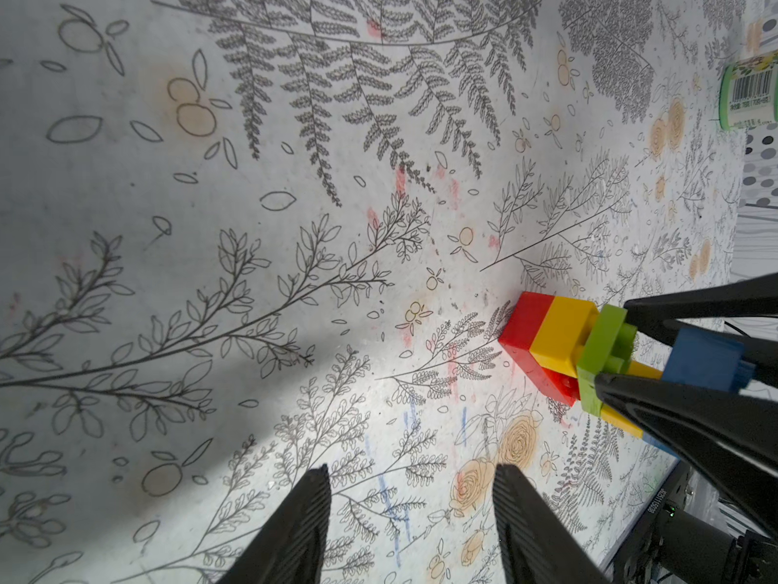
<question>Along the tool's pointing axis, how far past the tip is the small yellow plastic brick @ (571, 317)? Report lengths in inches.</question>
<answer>about 2.8 inches</answer>
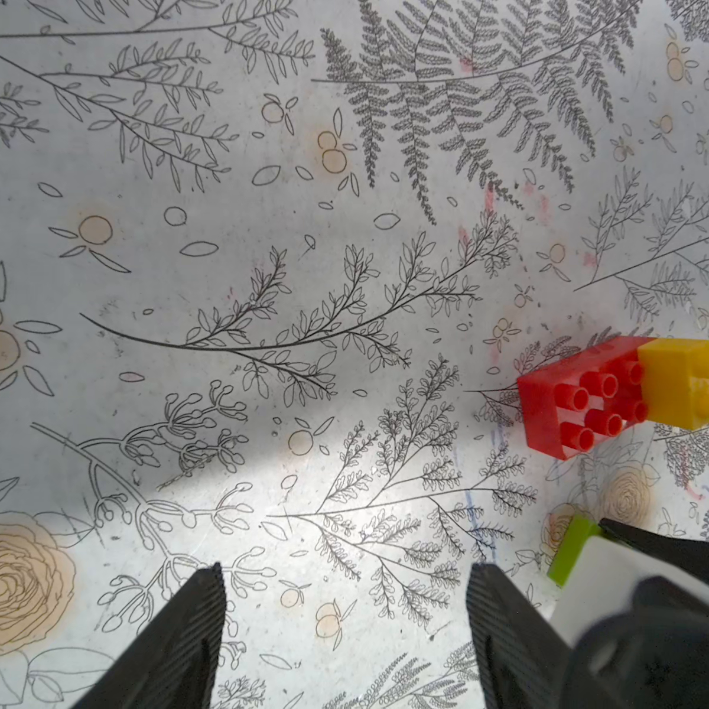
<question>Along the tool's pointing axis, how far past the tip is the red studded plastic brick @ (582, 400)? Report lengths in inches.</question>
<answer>about 2.8 inches</answer>
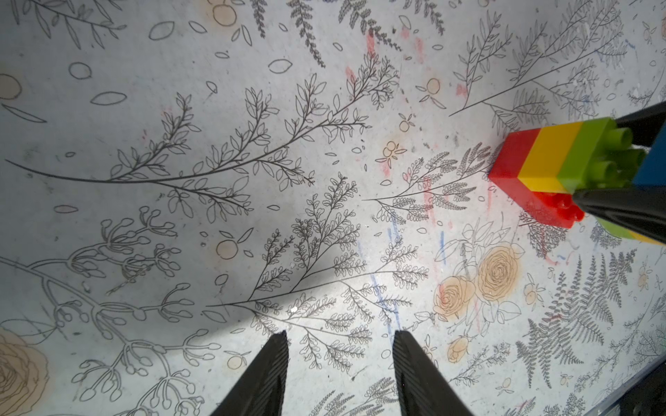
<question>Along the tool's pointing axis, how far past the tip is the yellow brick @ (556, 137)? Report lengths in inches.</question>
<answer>about 2.6 inches</answer>
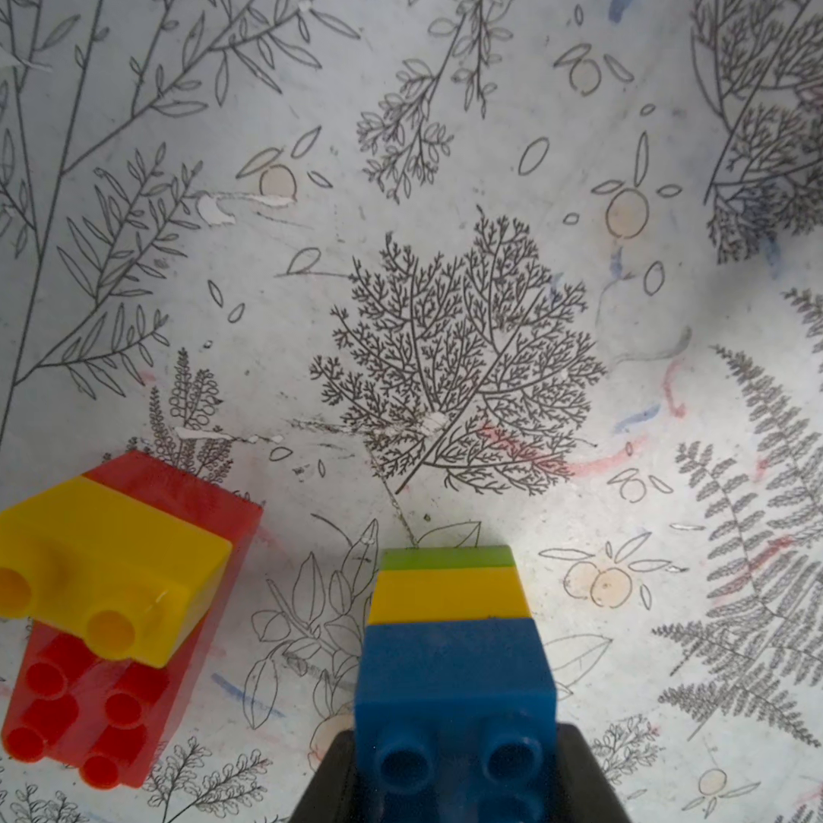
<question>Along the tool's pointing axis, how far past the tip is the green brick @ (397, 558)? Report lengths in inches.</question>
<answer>about 1.4 inches</answer>
